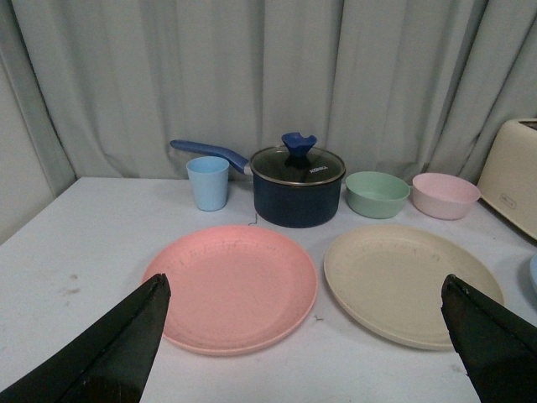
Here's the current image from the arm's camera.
<question>How far must I push the gripper forward so the fingertips line up with the beige plate at [387, 272]?</question>
<answer>About 0.290 m</answer>
<question>Please estimate how far the pink plate at [243, 280] lies ahead of the gripper tips along its pointing axis.</question>
<answer>About 0.270 m</answer>
<question>Left or right of the claw is the beige plate at [387, 272]?</question>
<answer>Right</answer>
<question>Would you say the pink plate at [243, 280] is left or right of the gripper?</question>
<answer>Left</answer>
